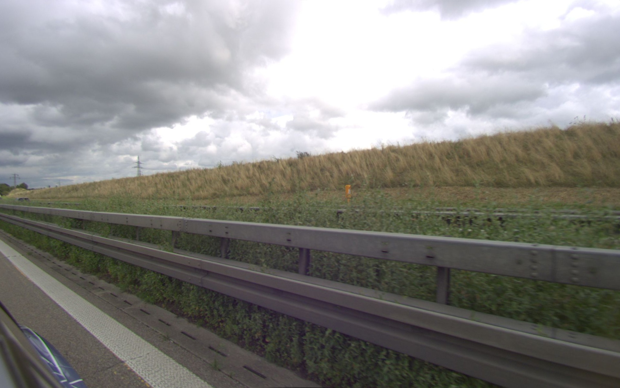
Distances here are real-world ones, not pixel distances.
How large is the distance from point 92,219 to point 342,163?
26.1 meters

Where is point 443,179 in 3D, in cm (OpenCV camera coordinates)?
(986, -92, 2299)

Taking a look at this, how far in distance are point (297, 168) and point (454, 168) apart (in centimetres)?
1656

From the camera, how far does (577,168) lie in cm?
1845

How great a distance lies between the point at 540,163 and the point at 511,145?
9.07 feet

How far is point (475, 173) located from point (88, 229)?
22.4 metres

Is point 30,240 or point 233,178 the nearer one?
point 30,240

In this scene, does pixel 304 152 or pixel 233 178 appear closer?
pixel 304 152

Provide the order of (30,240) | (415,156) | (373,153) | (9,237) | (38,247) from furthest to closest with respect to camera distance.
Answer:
1. (373,153)
2. (415,156)
3. (9,237)
4. (30,240)
5. (38,247)

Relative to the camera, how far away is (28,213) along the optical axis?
12.7 meters

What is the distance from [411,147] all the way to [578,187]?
1294 cm

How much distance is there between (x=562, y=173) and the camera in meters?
18.5

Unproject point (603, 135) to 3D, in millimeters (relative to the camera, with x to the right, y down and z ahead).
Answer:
(18218, -3366, 19659)

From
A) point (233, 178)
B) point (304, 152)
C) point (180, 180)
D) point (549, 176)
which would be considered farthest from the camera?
point (180, 180)

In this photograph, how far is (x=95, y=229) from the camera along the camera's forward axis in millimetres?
7547

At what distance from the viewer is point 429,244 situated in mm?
2136

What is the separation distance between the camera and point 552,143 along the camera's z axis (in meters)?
20.7

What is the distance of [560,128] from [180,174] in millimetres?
52441

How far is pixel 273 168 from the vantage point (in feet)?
126

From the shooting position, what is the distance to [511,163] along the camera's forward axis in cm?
2140

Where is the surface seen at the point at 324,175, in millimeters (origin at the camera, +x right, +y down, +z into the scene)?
(1886, -1671, 31457)

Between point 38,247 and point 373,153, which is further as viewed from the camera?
point 373,153

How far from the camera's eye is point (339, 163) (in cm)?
3086
